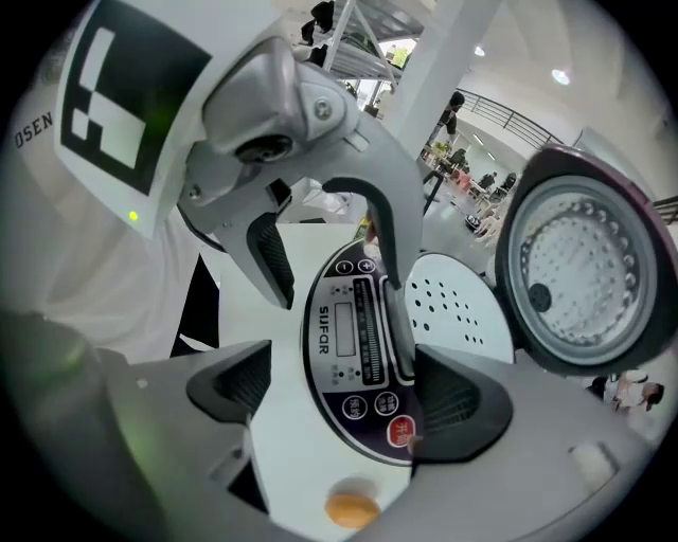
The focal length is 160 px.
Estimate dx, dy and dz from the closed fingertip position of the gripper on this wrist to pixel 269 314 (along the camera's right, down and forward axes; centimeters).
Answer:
(-13.8, 4.0, 18.0)

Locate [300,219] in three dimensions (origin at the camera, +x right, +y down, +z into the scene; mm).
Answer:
(-273, -296, 950)

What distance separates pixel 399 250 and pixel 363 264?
0.045 metres

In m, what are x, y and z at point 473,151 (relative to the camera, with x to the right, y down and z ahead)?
(3.944, -3.537, 3.420)

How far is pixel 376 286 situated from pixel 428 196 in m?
1.345

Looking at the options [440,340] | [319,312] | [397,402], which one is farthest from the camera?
[440,340]

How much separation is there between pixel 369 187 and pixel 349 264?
7.7 cm

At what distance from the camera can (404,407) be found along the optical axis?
0.080m

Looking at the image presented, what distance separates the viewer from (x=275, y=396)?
20.8 cm

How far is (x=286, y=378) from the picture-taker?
230mm

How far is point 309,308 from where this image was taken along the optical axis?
4.84 inches

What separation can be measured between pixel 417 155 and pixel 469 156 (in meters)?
4.997

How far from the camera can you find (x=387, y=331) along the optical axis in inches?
4.29

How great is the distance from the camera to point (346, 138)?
0.220 ft

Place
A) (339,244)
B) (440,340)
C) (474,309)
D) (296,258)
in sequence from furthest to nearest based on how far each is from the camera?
(339,244)
(296,258)
(474,309)
(440,340)

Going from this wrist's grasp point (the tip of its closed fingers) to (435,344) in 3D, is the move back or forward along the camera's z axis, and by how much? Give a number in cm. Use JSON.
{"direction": "forward", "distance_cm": 8.2}

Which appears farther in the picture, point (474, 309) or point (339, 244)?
point (339, 244)

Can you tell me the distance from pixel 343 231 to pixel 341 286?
15.05 inches

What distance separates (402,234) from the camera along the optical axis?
0.102 m

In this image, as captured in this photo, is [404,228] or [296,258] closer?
[404,228]

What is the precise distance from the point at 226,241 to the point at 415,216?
5.37 inches

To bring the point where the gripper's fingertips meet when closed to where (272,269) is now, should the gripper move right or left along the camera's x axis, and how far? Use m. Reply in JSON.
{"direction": "left", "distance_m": 0.051}

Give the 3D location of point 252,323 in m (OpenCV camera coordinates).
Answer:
(-0.173, 0.107, 0.267)

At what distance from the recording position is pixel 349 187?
8.5 cm

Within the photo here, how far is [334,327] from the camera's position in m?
0.112

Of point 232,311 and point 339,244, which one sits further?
point 339,244

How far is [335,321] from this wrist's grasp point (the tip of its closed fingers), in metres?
0.015
